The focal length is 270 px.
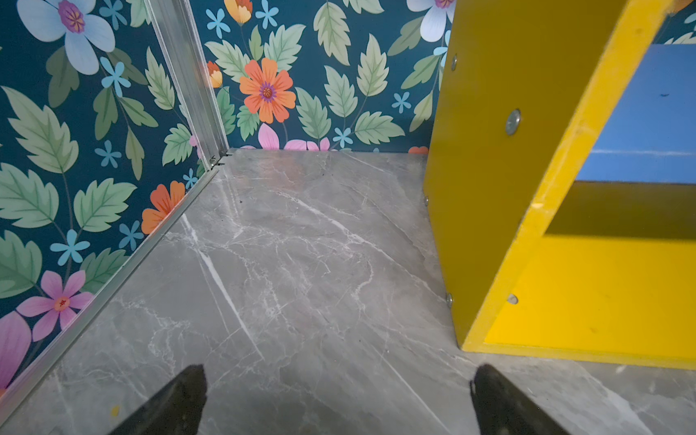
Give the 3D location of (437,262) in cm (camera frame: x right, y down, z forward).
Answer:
(8.3, 4.0, 25.6)

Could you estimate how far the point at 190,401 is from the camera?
79 millimetres

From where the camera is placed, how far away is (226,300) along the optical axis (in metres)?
0.227

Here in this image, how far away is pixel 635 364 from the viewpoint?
0.185 m

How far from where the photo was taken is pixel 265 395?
6.80 inches

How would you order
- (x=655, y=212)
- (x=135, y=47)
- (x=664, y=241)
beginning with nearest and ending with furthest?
(x=664, y=241) → (x=655, y=212) → (x=135, y=47)

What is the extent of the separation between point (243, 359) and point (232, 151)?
1.208 ft

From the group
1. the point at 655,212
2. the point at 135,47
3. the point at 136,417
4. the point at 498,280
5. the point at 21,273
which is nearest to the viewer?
the point at 136,417

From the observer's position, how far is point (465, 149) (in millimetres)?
199

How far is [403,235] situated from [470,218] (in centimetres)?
10.4

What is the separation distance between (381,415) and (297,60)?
16.19 inches

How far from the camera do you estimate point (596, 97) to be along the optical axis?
0.303ft

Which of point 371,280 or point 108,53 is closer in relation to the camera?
point 371,280

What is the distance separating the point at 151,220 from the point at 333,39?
13.40 inches

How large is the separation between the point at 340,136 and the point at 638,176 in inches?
15.25

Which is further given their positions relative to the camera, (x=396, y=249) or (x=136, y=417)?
(x=396, y=249)

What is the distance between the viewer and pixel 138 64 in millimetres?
342

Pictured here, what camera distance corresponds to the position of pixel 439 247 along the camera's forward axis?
0.258 m

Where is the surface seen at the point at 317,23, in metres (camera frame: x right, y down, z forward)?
(-0.041, -0.243, 0.372)

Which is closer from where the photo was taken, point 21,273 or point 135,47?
point 21,273

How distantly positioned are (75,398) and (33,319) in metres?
0.128

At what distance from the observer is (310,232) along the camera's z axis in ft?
0.953

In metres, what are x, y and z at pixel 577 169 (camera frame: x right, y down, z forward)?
(0.088, -0.017, 0.107)
